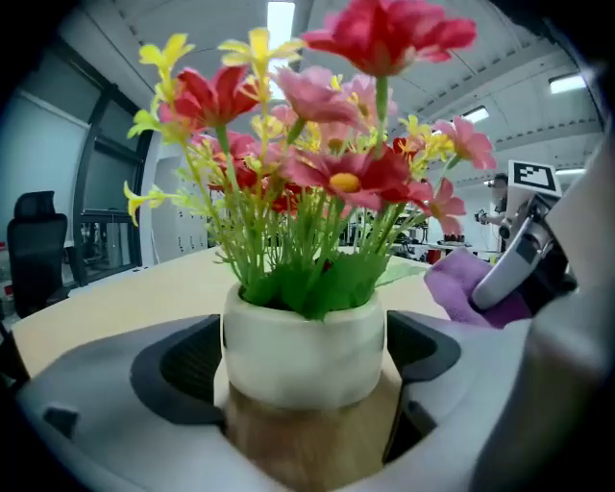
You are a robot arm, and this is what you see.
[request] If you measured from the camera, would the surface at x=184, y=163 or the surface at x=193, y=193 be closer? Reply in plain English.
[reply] Depth-wise, of the surface at x=184, y=163 and the surface at x=193, y=193, the nearer is the surface at x=184, y=163.
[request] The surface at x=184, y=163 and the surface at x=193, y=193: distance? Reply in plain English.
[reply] The estimated distance from the surface at x=193, y=193 to the surface at x=184, y=163 is 0.47 m.
